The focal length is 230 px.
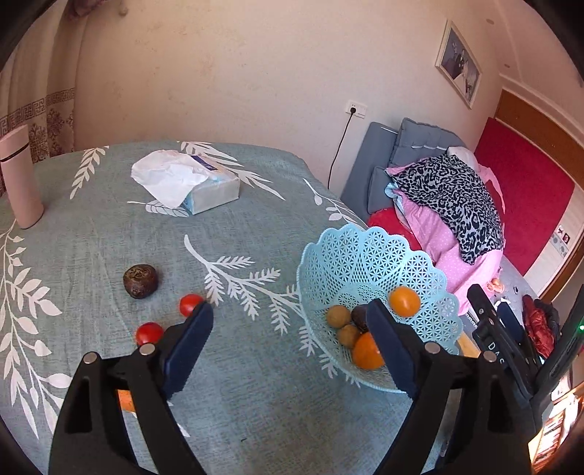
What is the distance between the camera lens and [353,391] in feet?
0.593

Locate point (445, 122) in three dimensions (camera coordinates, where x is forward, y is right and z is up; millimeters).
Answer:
(1618, 1571, 1201)

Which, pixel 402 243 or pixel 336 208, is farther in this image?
pixel 336 208

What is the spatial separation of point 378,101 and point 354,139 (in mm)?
328

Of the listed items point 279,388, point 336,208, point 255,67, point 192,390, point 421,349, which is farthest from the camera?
point 255,67

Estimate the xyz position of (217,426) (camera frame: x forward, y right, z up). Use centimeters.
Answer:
(12.9, -5.8, -15.0)

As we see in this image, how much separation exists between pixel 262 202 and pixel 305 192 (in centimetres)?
11.9

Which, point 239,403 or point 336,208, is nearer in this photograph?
point 239,403

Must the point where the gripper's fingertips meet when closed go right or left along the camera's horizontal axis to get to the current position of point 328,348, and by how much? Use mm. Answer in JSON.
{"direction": "right", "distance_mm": 35}

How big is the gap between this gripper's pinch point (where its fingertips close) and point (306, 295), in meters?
0.099

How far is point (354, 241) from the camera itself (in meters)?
0.296

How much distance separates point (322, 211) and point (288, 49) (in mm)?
952

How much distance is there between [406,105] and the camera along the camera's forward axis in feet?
4.309

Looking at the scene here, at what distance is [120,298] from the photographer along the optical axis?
18.2 cm

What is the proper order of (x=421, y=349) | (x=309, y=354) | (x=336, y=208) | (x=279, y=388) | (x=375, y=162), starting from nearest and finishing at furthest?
1. (x=421, y=349)
2. (x=279, y=388)
3. (x=309, y=354)
4. (x=336, y=208)
5. (x=375, y=162)

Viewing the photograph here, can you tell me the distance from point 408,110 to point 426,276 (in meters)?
1.696

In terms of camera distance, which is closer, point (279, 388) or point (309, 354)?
point (279, 388)

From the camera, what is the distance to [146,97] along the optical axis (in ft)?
2.209

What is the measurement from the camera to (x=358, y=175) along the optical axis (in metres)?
1.486

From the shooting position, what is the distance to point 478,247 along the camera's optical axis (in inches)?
33.16

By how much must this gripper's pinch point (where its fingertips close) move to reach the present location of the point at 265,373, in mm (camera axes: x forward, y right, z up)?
(48, -21, -86)

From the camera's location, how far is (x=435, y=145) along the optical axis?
137.6 centimetres

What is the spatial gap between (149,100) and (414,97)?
1774mm

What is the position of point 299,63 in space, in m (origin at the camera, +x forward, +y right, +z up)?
(0.867, 0.052, 0.896)

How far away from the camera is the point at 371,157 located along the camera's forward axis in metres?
1.385

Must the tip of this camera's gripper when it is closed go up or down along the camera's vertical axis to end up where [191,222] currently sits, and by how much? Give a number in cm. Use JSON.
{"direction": "up", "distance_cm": 6.1}

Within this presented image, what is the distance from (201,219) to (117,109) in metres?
0.885
